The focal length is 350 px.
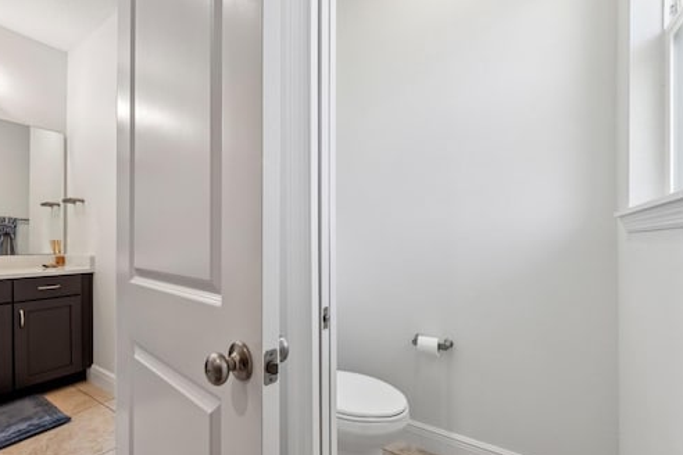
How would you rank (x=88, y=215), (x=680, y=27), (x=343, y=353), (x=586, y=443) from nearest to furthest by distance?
(x=680, y=27), (x=586, y=443), (x=343, y=353), (x=88, y=215)

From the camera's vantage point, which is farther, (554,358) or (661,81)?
(554,358)

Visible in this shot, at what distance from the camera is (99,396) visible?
2254mm

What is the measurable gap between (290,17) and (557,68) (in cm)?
121

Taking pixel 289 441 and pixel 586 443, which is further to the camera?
pixel 586 443

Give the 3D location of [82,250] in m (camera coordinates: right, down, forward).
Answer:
(-1.93, 0.18, 2.59)

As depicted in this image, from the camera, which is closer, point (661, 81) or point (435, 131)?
point (661, 81)

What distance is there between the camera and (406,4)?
6.08 feet

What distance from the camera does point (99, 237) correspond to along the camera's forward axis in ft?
8.08

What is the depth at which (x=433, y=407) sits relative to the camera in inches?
65.5

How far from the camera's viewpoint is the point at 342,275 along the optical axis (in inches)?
78.2

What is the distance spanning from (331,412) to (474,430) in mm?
1098

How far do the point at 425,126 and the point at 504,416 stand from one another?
136 cm

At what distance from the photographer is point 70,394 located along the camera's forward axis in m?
2.27

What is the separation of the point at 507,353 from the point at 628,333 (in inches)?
17.5

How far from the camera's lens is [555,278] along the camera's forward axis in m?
1.42

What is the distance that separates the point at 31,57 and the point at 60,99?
0.30 meters

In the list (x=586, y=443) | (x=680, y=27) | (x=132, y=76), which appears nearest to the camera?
(x=132, y=76)

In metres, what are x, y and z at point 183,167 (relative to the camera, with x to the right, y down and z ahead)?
(-0.31, -0.12, 0.70)

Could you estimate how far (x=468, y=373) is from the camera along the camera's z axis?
1.58 metres

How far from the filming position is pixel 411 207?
1.76 metres

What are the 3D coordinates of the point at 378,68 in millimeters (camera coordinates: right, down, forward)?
(192, -830, 1913)

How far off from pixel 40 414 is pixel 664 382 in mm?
2874
